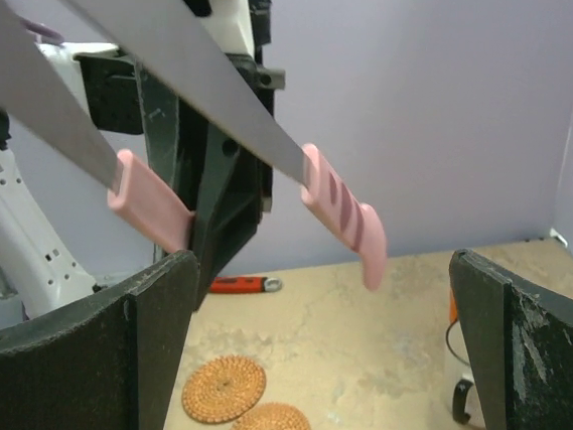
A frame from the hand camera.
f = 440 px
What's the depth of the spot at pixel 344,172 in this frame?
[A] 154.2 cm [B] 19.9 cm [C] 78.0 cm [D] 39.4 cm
[C] 78.0 cm
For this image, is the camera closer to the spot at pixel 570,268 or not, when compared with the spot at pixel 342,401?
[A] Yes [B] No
[B] No
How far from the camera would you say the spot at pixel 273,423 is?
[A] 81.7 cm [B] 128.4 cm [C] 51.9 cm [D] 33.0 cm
[C] 51.9 cm
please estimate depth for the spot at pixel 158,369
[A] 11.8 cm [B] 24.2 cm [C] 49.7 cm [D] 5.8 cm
[A] 11.8 cm
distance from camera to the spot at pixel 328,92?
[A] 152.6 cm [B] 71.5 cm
[B] 71.5 cm
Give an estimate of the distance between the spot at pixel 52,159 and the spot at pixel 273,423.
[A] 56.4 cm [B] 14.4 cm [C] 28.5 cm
[A] 56.4 cm
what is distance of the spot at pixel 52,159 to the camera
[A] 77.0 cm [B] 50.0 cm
[A] 77.0 cm
